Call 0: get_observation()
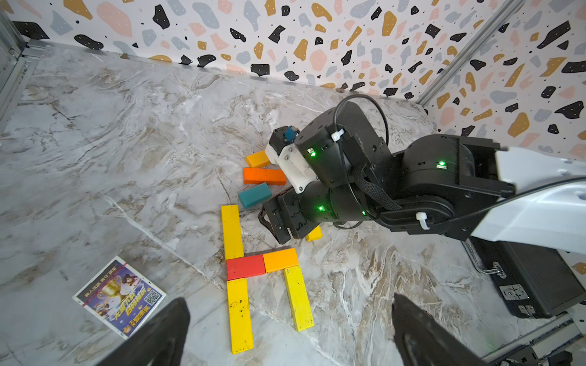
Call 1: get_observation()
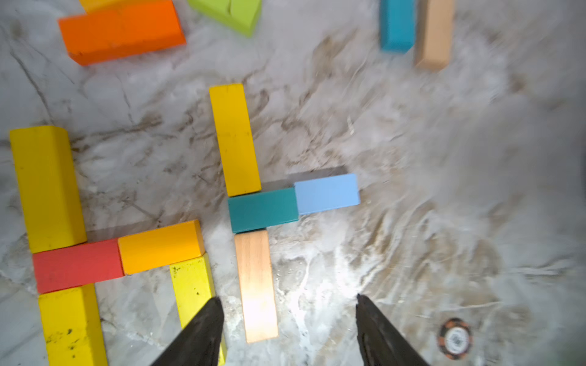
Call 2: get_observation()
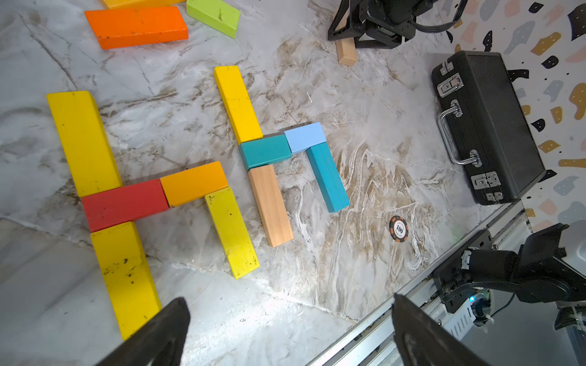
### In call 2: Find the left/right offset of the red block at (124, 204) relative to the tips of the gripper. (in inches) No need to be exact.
Approximately 6 in left.

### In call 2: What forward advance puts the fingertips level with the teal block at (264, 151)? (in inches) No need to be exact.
Something like 7 in.

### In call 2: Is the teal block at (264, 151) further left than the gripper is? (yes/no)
Yes.

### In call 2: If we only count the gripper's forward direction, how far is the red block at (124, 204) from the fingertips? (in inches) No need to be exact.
That'd be 4 in.

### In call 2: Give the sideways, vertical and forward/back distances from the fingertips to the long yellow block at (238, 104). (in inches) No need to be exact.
2 in left, 2 in up and 8 in forward, gripper frame.

